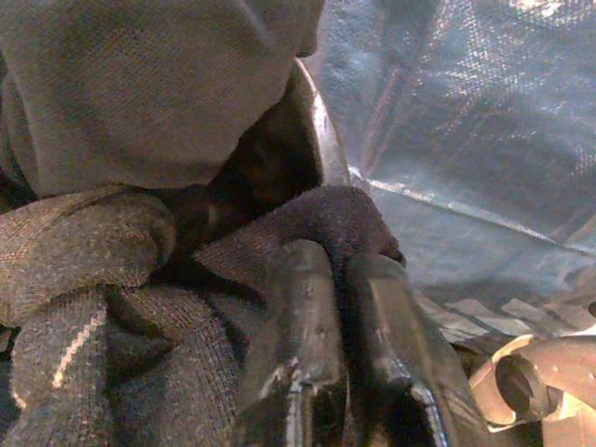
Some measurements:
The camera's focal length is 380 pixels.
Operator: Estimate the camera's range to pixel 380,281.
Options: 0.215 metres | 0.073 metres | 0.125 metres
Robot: 0.073 metres
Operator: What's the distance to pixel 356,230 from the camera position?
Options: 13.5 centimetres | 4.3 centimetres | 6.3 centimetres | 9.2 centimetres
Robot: 9.2 centimetres
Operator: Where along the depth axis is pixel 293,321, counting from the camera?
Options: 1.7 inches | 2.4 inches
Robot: 2.4 inches
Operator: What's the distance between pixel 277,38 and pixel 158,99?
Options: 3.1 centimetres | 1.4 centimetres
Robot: 3.1 centimetres
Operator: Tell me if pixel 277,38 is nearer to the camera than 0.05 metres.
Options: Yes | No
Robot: No
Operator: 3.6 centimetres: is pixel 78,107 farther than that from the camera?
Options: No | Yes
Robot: Yes
